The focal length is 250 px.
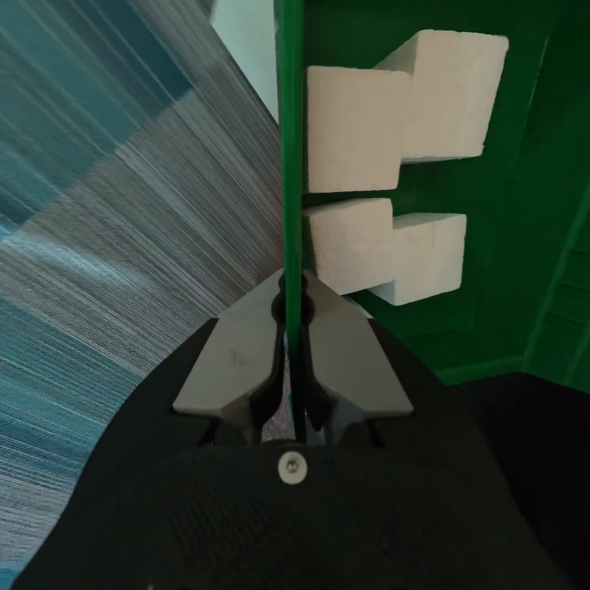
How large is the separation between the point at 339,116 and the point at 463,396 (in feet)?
0.99

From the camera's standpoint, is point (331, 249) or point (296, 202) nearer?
point (296, 202)

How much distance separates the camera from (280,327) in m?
0.10

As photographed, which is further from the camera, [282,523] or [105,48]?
[105,48]

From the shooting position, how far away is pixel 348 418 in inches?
2.61

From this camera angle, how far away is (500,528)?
45 mm

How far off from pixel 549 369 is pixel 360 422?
215mm

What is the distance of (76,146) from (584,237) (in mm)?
939

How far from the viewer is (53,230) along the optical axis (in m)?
0.64

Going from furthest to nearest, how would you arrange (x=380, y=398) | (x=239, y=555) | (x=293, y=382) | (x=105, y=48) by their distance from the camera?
1. (x=105, y=48)
2. (x=293, y=382)
3. (x=380, y=398)
4. (x=239, y=555)

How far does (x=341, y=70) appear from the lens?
0.11m

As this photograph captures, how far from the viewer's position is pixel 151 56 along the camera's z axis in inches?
26.03

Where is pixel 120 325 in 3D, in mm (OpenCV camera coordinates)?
(-521, 92, 741)

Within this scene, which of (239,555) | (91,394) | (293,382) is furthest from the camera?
(91,394)

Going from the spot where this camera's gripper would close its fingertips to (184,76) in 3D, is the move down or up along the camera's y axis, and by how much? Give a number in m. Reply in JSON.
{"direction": "up", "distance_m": 0.604}

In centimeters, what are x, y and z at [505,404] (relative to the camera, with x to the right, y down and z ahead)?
(21.6, 11.3, 25.5)

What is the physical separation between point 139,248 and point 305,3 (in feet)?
2.48

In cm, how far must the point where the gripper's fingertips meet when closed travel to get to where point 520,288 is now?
18.2

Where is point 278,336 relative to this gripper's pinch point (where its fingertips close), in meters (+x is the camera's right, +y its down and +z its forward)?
(-0.007, 0.032, -0.048)

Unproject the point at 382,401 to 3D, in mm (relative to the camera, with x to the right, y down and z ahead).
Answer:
(23, 29, 67)

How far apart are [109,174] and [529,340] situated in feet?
2.97

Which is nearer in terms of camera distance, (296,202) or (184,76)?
(296,202)

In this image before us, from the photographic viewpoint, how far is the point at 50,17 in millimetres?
568

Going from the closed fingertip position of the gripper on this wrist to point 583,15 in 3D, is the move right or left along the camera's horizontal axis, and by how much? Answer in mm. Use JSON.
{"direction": "right", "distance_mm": 167}

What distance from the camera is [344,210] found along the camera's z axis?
0.13 m

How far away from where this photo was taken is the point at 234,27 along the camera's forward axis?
2.141 ft

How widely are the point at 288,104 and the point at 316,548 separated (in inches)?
3.95
